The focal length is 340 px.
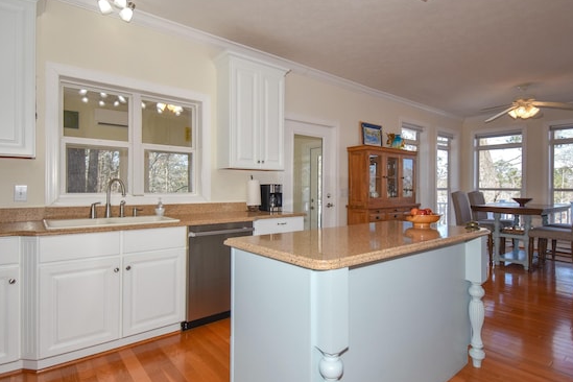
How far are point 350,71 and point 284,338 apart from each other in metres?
3.57

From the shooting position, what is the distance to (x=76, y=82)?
2729mm

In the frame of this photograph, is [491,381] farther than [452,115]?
No

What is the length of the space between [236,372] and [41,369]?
133 centimetres

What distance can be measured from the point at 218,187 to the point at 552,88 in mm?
4875

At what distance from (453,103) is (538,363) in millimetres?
4518

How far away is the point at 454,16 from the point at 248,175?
7.81ft

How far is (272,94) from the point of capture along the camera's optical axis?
136 inches

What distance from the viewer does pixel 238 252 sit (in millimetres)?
1697

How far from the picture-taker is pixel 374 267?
152cm

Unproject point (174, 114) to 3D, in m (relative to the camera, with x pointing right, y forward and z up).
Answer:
(-1.06, 3.27, 0.73)

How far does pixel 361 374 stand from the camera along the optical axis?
1.47 meters

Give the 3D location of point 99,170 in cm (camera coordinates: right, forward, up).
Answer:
(-156, 287, 17)

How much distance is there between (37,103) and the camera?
2505mm

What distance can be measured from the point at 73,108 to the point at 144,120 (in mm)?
539

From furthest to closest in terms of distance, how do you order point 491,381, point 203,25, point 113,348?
1. point 203,25
2. point 113,348
3. point 491,381

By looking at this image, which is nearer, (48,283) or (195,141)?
(48,283)

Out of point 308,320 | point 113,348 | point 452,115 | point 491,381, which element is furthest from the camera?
point 452,115

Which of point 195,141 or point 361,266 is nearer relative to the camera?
point 361,266

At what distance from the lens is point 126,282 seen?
94.2 inches

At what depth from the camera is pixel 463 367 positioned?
2136 mm

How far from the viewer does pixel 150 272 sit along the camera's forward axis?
8.19ft

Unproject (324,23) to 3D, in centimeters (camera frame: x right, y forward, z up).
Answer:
(33, 297, 147)
